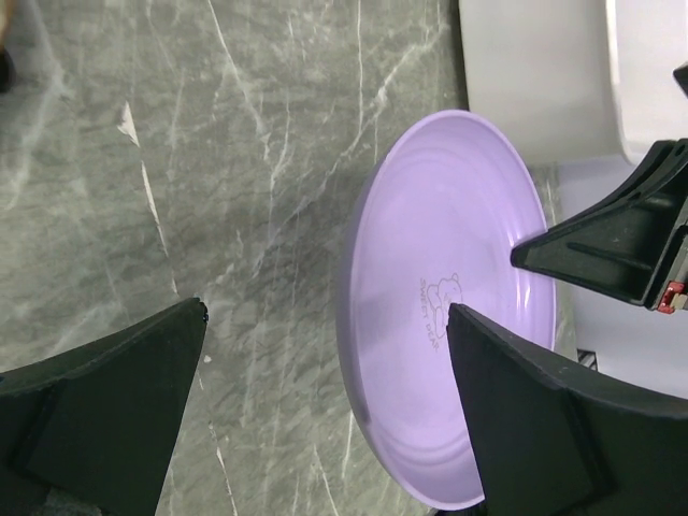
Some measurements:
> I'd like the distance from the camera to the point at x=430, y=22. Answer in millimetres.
Depth: 449 millimetres.
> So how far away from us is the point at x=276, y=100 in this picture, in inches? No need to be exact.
13 inches.
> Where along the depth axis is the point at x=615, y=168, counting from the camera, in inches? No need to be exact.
About 24 inches from the camera.
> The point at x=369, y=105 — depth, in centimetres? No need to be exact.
Around 39 centimetres.
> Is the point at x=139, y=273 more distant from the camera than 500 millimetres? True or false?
False.
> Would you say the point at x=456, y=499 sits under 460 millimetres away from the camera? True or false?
True.
